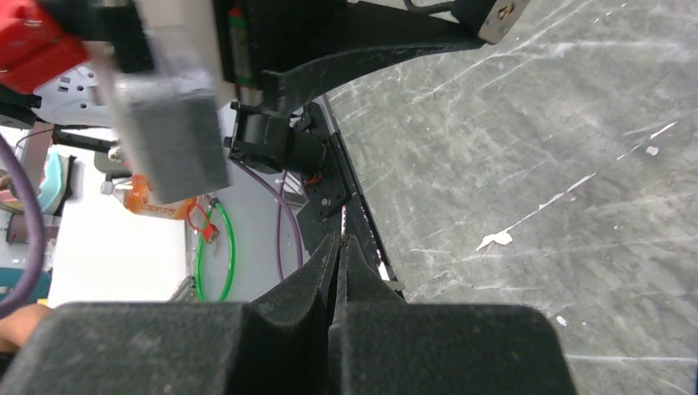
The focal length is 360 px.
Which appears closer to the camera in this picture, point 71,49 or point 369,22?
point 71,49

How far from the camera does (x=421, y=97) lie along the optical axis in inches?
16.91

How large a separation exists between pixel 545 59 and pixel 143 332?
380mm

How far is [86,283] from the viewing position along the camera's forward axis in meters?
2.346

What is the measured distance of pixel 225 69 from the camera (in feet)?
0.450

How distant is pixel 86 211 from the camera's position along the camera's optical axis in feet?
8.672

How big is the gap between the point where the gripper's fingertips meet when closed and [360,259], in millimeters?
39

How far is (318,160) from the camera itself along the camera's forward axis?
1.718ft

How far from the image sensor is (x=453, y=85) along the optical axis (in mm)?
397

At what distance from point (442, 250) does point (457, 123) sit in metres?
0.137

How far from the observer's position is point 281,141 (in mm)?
463

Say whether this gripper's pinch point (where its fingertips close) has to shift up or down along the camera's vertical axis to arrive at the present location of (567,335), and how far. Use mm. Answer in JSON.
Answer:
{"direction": "down", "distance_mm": 89}

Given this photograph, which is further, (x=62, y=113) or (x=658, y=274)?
(x=62, y=113)

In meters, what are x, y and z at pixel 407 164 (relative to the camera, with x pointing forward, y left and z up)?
(0.425, -0.061, 0.037)

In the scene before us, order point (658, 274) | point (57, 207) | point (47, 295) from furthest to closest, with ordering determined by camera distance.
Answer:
point (57, 207) → point (47, 295) → point (658, 274)

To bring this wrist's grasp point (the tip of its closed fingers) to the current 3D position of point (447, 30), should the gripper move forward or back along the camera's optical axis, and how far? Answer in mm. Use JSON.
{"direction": "forward", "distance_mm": 26}

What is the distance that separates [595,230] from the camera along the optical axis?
27.2 centimetres

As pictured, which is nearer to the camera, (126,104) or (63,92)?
(126,104)

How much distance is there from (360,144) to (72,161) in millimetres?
3209

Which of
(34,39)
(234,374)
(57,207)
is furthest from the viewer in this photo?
(57,207)

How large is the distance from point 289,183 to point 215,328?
571 millimetres

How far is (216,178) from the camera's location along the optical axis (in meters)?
0.110

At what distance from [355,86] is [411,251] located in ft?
0.881

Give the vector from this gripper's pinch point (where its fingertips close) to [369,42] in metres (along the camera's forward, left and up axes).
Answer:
(0.011, -0.012, 0.088)

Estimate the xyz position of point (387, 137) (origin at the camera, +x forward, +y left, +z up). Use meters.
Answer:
(0.460, -0.041, 0.076)

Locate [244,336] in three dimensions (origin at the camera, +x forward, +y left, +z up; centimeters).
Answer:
(3.4, 1.1, -1.3)

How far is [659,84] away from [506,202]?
0.459 ft
